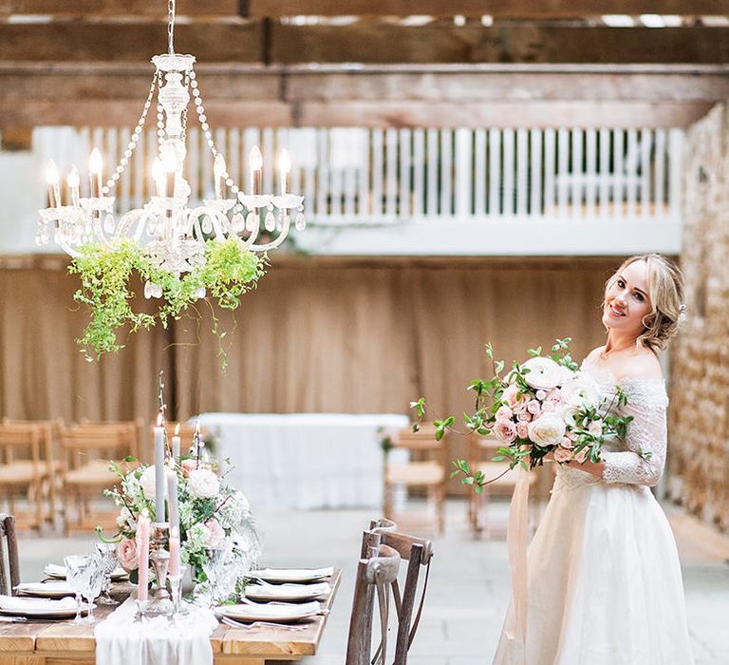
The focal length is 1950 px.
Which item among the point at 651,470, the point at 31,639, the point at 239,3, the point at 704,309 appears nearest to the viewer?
the point at 31,639

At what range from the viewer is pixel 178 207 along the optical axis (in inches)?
261

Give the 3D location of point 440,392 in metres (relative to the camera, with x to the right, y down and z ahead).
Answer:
(0.87, 0.68, 22.09)

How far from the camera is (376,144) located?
21.2 m

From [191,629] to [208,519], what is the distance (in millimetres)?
632

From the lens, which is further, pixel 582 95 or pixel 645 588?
pixel 582 95

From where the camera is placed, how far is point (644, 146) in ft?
68.0

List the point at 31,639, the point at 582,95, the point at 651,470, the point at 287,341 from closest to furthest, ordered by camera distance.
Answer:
the point at 31,639, the point at 651,470, the point at 582,95, the point at 287,341

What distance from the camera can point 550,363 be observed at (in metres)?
6.63

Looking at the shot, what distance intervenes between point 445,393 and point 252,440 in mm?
3439

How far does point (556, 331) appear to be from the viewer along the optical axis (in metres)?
21.9

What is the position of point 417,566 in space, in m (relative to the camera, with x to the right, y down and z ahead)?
(0.16, 0.73, 6.05)

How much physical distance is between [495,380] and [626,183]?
15.0 metres

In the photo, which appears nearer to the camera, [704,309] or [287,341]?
[704,309]

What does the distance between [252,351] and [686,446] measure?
5.25m

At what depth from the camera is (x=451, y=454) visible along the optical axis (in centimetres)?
2208

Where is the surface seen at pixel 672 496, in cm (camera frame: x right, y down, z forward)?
(327, 174, 2071)

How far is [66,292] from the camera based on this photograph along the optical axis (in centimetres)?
2168

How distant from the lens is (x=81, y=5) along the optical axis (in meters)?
11.8

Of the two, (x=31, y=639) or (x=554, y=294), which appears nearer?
(x=31, y=639)

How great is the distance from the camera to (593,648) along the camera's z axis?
22.0 feet

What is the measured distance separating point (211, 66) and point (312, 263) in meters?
7.88

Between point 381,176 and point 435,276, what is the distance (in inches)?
59.6
